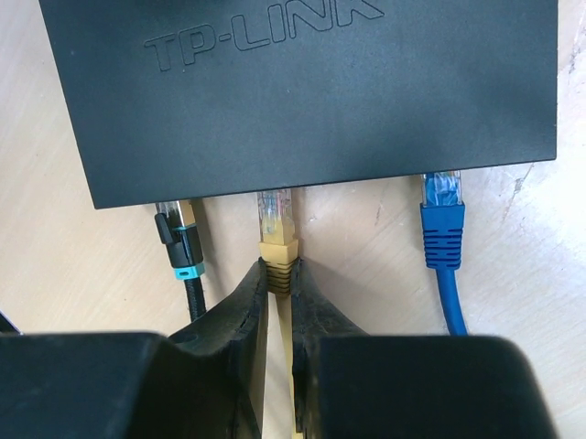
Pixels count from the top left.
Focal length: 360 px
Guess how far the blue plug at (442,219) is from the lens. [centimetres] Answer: Roughly 11.3 cm.
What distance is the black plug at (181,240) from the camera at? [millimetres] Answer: It's 144 mm away.
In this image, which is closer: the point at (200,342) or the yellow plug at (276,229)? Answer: The point at (200,342), by the look of it.
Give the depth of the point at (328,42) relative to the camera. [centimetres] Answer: Around 10.1 cm.
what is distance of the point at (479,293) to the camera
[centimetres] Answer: Its depth is about 12.9 cm.
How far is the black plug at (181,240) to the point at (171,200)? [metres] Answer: They're about 0.019 m apart.
